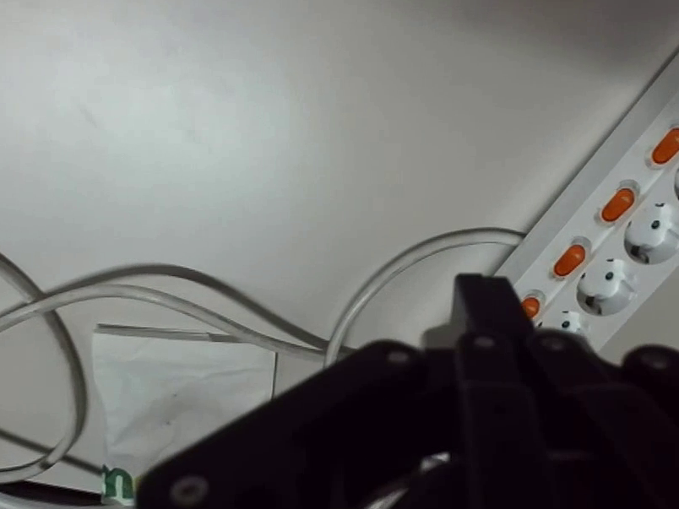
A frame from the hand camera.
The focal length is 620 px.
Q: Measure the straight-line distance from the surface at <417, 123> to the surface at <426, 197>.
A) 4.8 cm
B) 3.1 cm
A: A)
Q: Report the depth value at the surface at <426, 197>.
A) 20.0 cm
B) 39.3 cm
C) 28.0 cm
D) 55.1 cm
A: B)
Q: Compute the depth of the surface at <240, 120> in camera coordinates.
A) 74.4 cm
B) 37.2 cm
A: B)
